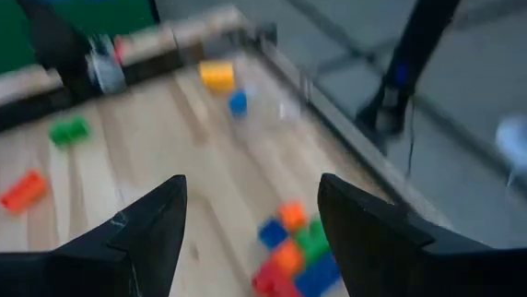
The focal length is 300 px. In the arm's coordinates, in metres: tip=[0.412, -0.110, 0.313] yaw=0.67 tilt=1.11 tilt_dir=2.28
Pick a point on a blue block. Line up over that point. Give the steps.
Blue block: at (312, 282)
Where the gripper would land: below the picture
Error right in the picture ≈ 0.066 m
Error up in the picture ≈ 0.055 m
Picture right, in the arm's axes = (cos(yaw), sin(yaw)) = (cos(0.67), sin(0.67)) = (0.784, 0.621)
Picture up, in the arm's axes = (-sin(yaw), cos(yaw)) = (-0.621, 0.784)
Move = error right · picture right + error up · picture up = 0.066 · (0.784, 0.621) + 0.055 · (-0.621, 0.784) = (0.018, 0.084) m
Target = tip + move = (0.412, -0.110) + (0.018, 0.084) = (0.430, -0.026) m
Distance to move = √(0.018² + 0.084²) = 0.086 m
Lined up already (within 0.02 m)? 0.086 ≥ 0.02, so no
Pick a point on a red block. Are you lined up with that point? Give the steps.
Red block: at (274, 287)
Where the gripper would land: below the picture
Error right in the picture ≈ 0.020 m
Error up in the picture ≈ 0.049 m
Picture right, in the arm's axes = (cos(yaw), sin(yaw)) = (cos(0.67), sin(0.67)) = (0.784, 0.621)
Picture up, in the arm's axes = (-sin(yaw), cos(yaw)) = (-0.621, 0.784)
Move = error right · picture right + error up · picture up = 0.020 · (0.784, 0.621) + 0.049 · (-0.621, 0.784) = (-0.015, 0.051) m
Target = tip + move = (0.412, -0.110) + (-0.015, 0.051) = (0.397, -0.059) m
Distance to move = √((-0.015)² + 0.051²) = 0.053 m
Lined up (within 0.02 m)? 0.053 ≥ 0.02, so no
